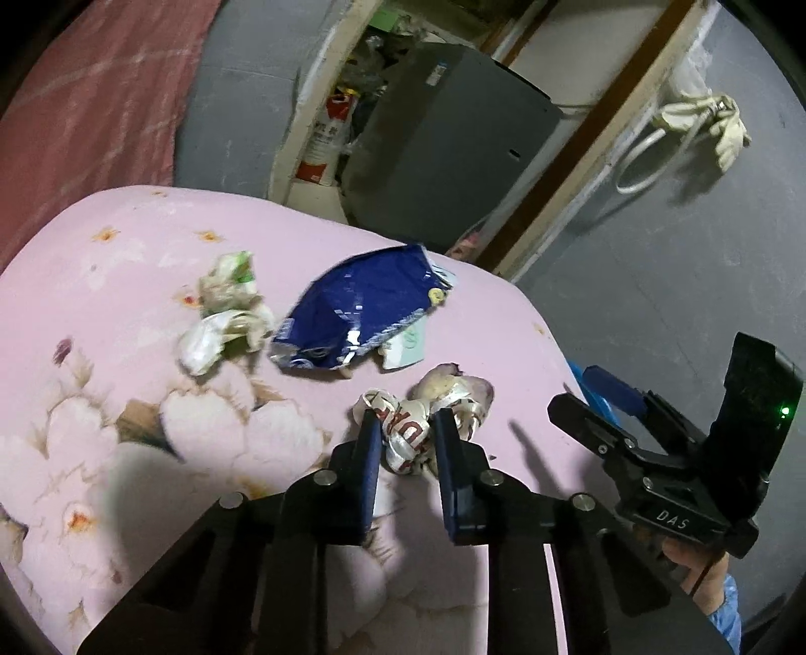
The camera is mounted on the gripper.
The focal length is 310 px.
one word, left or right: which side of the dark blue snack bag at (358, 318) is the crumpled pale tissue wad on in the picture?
Left
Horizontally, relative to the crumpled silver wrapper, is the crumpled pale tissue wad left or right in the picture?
Left
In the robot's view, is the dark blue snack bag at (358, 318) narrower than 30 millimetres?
No
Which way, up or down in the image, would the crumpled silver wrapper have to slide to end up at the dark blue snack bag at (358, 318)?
Up
